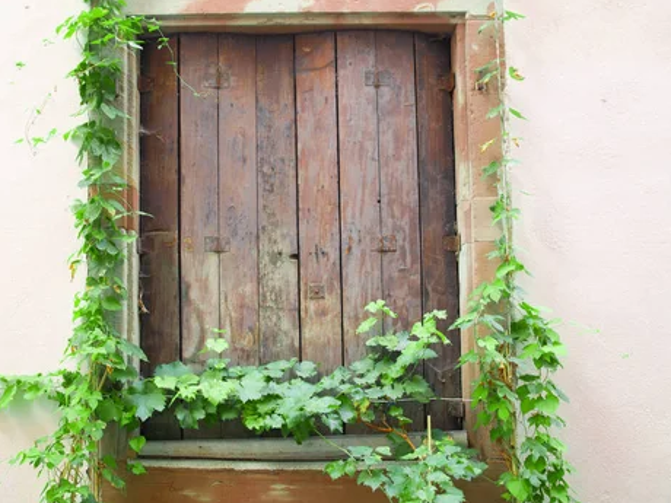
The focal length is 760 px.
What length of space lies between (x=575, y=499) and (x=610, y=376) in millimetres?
478

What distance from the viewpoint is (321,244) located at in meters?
3.06

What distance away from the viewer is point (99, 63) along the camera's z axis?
2819 millimetres

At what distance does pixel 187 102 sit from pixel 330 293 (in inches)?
38.8

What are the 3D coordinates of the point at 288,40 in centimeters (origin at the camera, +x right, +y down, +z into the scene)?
(-20, -88, 315)

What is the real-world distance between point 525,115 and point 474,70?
27 centimetres

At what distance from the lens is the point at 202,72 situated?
312 centimetres

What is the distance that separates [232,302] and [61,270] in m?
0.67

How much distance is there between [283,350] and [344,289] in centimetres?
35

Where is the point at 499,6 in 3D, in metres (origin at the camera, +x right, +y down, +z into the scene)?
(0.64, -0.96, 2.97)

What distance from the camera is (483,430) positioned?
113 inches

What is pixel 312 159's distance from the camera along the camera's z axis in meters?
3.10

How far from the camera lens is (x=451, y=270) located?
3.07 meters

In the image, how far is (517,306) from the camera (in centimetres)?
281

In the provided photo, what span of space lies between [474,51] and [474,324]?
107 centimetres

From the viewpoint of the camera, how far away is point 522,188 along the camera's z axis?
294 cm

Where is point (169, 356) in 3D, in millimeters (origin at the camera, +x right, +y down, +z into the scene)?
(-665, 421, 3032)

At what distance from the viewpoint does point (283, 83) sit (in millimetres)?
3130
